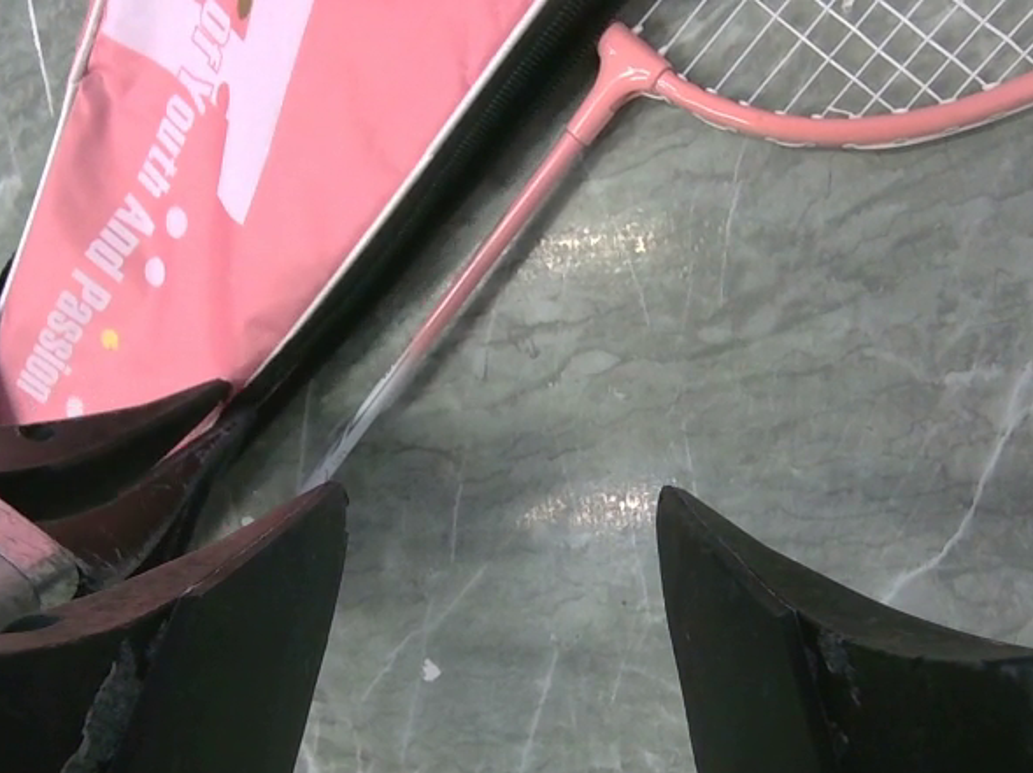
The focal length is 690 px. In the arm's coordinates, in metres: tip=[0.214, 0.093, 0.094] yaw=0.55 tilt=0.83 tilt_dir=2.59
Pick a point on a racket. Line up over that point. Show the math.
Racket: pixel (835, 74)
Spot straight below the gripper: (627, 437)
Offset right in the image ≈ 0.057 m
Offset up in the image ≈ 0.105 m
Image right, in the arm's axes = (cos(yaw), sin(yaw)) = (cos(0.55), sin(0.55)) = (0.853, 0.523)
Image up, in the arm's axes = (-sin(yaw), cos(yaw)) = (-0.523, 0.853)
Move = offset right * image right + offset up * image up = 0.057 * (0.853, 0.523) + 0.105 * (-0.523, 0.853) = (-0.006, 0.119) m
Target = tip + move = (0.214, 0.093) + (-0.006, 0.119) = (0.208, 0.212) m
Distance to move = sqrt((-0.006)^2 + 0.119^2) = 0.119 m
Lined up to begin with (within 0.02 m)? 0.119 >= 0.02, so no
